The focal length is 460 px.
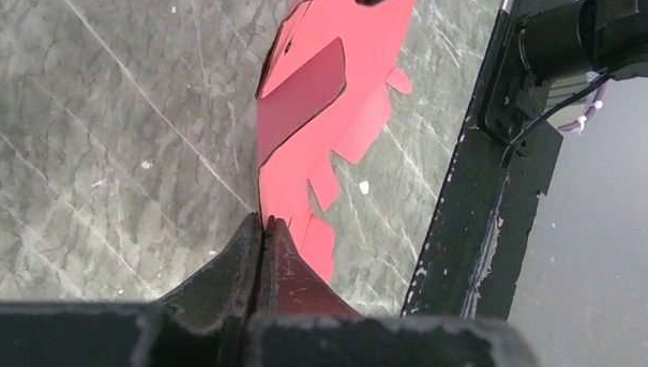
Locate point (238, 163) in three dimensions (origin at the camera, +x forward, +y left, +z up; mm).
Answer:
(301, 57, 13)

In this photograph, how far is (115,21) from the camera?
260 millimetres

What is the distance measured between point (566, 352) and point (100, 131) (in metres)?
0.47

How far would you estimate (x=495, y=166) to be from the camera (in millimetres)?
428

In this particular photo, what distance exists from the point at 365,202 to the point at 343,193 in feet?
0.07

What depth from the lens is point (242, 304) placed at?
0.262 ft

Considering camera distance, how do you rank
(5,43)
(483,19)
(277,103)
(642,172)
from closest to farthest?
1. (277,103)
2. (5,43)
3. (483,19)
4. (642,172)

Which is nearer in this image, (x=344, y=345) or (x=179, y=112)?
(x=344, y=345)

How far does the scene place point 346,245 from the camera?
0.34 meters

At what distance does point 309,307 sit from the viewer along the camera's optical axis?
0.259ft

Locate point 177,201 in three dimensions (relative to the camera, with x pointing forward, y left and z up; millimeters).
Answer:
(279, 91, -11)

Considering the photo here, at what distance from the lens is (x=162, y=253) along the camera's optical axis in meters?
0.27

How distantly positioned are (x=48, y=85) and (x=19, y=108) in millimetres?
20

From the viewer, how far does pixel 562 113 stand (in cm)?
47.9

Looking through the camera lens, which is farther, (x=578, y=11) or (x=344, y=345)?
(x=578, y=11)

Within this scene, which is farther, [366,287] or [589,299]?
[589,299]

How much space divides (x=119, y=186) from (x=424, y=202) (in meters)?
0.24

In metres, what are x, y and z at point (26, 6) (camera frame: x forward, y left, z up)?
(0.236, 0.162, 0.096)

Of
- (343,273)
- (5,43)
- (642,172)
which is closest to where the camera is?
(5,43)

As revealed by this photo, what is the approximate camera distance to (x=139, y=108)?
26.7 cm

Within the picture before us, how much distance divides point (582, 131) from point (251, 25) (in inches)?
14.77

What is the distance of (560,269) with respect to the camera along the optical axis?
1.560 feet

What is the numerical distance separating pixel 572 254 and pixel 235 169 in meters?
0.37
